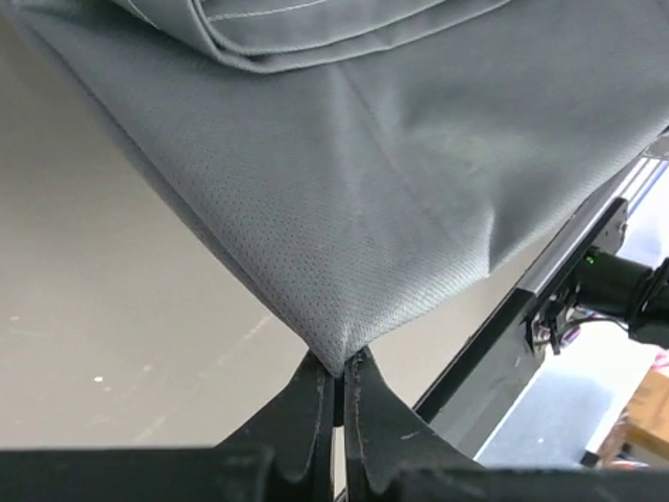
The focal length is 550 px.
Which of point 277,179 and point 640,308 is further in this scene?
point 640,308

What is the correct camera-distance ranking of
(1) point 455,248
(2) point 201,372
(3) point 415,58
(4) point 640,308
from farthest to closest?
(4) point 640,308 → (2) point 201,372 → (3) point 415,58 → (1) point 455,248

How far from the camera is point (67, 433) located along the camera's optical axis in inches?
8.72

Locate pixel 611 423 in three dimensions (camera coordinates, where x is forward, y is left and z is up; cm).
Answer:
(97.6, -50.4, -31.4)

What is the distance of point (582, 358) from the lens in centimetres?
70.3

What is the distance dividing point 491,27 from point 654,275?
1.415 ft

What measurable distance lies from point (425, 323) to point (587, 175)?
8.99 inches

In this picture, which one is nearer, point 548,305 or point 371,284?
point 371,284

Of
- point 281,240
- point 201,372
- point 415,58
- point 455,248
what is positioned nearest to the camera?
point 281,240

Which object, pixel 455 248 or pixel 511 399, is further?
pixel 511 399

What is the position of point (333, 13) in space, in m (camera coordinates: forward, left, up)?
(0.166, 0.000, 0.070)

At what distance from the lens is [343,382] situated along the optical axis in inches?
4.43

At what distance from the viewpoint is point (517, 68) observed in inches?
7.58

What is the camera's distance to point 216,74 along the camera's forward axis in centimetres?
14.5

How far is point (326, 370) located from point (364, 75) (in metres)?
0.09

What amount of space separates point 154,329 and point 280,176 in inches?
5.11

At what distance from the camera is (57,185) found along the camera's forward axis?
0.19 metres

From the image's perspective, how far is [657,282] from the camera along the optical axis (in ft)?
1.69

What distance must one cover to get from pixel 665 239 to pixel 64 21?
2.795 ft

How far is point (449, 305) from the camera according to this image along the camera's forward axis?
0.42m

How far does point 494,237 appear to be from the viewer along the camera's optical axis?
16.4 centimetres

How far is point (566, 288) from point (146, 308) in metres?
0.46

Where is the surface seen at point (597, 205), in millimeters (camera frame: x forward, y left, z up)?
(567, -271, 47)
